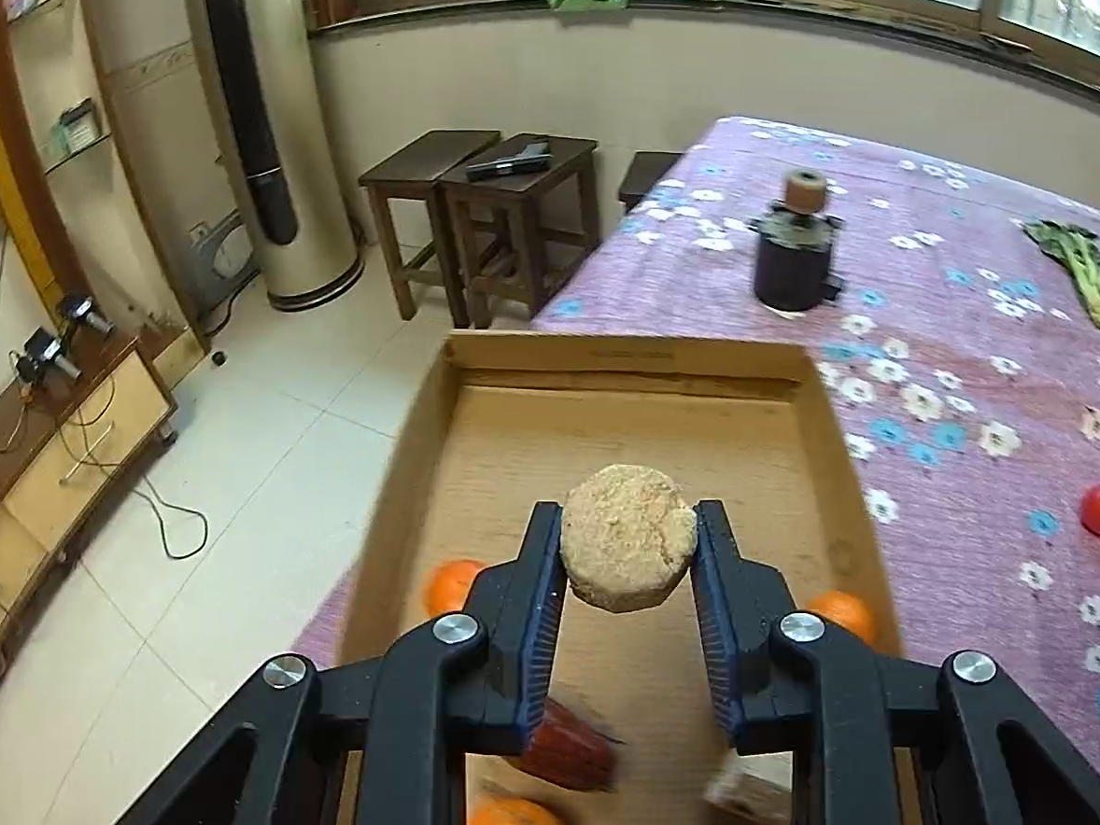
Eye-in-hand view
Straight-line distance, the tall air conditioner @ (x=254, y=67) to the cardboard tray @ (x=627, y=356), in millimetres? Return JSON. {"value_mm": 1634}
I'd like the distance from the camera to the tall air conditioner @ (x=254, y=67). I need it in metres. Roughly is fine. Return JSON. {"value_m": 1.22}
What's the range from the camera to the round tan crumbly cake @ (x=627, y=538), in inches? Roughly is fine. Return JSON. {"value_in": 4}
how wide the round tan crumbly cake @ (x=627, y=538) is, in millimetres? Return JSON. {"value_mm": 25}
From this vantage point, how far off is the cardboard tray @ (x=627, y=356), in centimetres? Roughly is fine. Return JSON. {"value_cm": 31}
